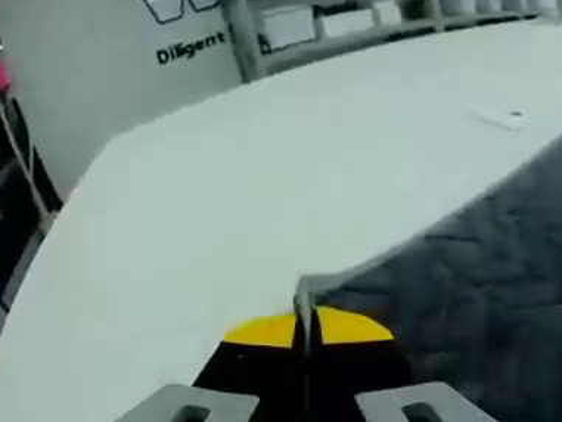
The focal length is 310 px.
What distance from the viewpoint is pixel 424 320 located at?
107mm

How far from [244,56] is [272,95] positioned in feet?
5.953

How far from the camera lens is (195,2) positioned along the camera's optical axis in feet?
6.116

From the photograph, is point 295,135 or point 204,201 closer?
point 204,201

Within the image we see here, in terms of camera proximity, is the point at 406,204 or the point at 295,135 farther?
the point at 295,135

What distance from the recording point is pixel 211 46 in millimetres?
2056

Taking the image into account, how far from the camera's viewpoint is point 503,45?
490mm

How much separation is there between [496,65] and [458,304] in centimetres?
44.5

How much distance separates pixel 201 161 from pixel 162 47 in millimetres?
2109

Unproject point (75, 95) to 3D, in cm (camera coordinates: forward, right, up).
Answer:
(182.4, -152.3, 78.7)

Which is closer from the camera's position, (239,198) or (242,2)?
(239,198)

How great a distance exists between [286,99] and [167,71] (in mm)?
1968

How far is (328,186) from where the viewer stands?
214mm

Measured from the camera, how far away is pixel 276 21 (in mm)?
1792

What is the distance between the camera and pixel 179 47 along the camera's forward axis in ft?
6.512

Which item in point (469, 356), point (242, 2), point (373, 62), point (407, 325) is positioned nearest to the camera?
point (469, 356)

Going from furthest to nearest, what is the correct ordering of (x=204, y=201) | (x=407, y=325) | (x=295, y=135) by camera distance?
(x=295, y=135), (x=204, y=201), (x=407, y=325)

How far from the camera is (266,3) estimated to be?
204.7cm

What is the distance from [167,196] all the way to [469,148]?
260 millimetres

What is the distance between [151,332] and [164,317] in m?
0.011

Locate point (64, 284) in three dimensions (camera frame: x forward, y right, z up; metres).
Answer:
(0.198, -0.169, -0.062)

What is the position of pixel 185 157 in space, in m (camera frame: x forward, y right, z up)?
(0.360, -0.115, 0.062)

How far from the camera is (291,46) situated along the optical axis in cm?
192.9
